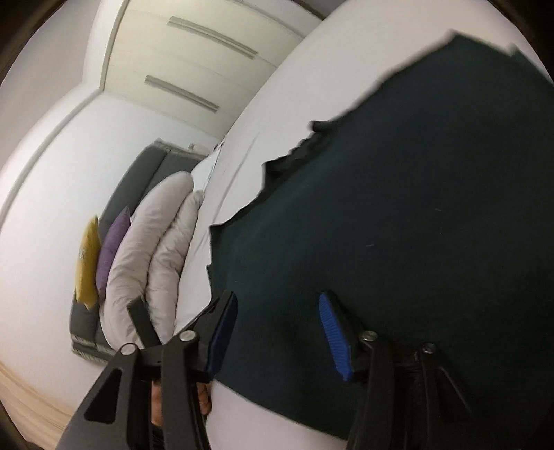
Along the viewing direction, how far away is the point at (328,74)? Roughly is fine.
1 foot

Looking from the camera, how much further away is the point at (190,69) than the point at (358,362)? Roughly is fine.
4 feet

I want to know how far the point at (112,178) is from the camera. Roughly is fine.
5 feet

I wonder if the point at (117,210) is further away from the camera than the point at (130,97). Reply YES or NO.
NO

What's the distance to the point at (124,154) from the camera position? Roughly is fine.
5 feet

Calculate the distance from the point at (124,154) to the point at (190,69). Roughly is fine.
3 feet

Let me check the distance from the point at (358,362) to the point at (130,97). Roughly is fine.
9 feet

